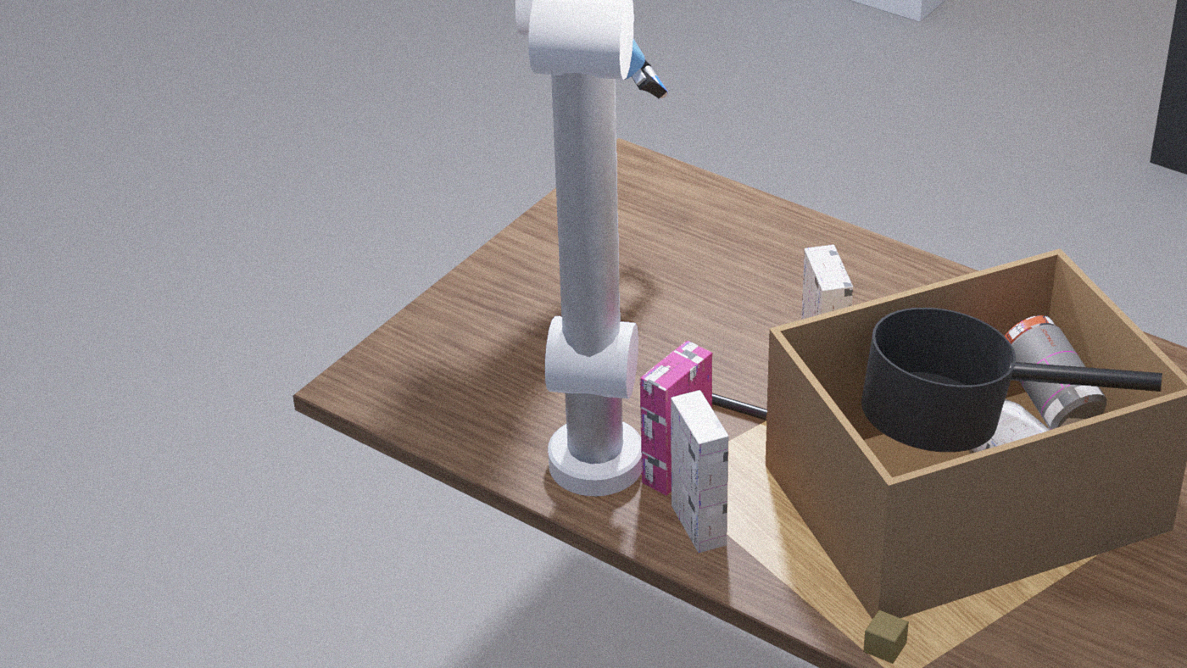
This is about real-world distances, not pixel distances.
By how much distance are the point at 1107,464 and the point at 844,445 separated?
30.9 cm

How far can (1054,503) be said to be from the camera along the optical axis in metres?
2.349

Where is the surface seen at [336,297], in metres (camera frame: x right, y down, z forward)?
(-0.534, -0.076, 4.245)

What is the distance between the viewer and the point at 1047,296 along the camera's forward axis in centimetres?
257.9

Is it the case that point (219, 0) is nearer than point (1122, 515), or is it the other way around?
point (1122, 515)

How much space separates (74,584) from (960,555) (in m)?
1.852

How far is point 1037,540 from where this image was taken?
2378 mm

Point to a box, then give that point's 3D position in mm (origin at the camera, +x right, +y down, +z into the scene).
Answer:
(699, 470), at (124, 159, 2377)

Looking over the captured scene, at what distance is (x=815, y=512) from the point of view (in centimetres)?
245.4

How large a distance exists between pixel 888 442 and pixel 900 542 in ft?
1.087

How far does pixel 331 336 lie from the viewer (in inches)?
163.02

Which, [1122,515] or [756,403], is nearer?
[1122,515]

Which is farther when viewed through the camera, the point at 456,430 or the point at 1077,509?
the point at 456,430

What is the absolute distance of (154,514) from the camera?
374.4 centimetres

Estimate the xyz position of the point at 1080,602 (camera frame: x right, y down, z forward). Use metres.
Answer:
(0.566, 0.312, 2.379)

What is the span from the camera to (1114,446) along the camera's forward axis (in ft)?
7.644

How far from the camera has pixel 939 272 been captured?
9.464ft

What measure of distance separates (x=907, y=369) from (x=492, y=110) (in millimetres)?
2419

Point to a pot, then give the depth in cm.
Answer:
(958, 362), 251.1 cm
